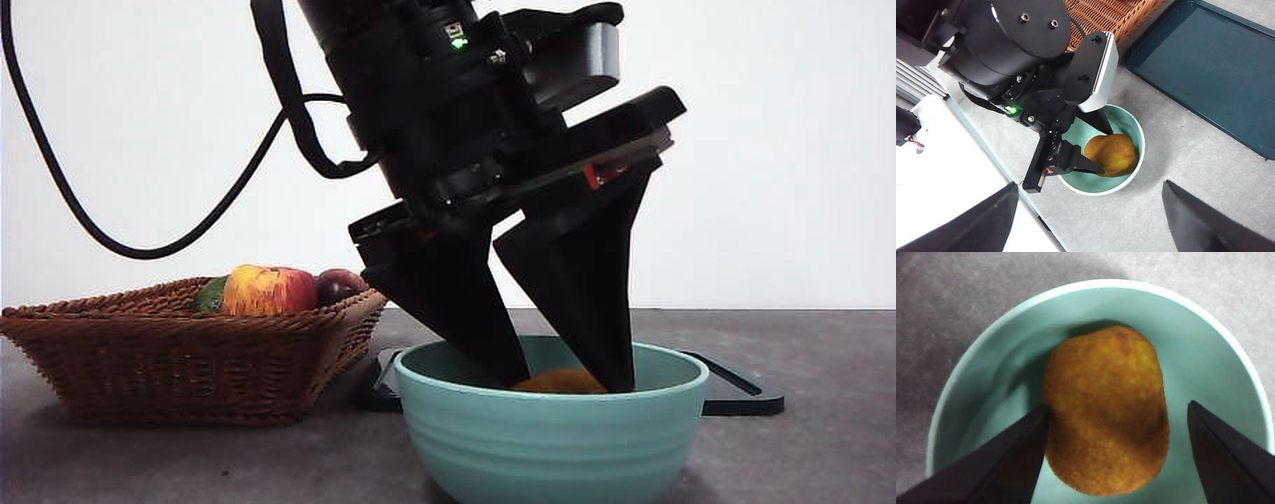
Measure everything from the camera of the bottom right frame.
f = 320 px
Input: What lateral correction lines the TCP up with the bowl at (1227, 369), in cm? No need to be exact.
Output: Right 4 cm.
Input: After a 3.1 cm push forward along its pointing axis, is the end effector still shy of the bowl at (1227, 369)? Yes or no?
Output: No.
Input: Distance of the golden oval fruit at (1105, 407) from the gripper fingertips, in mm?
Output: 9 mm.
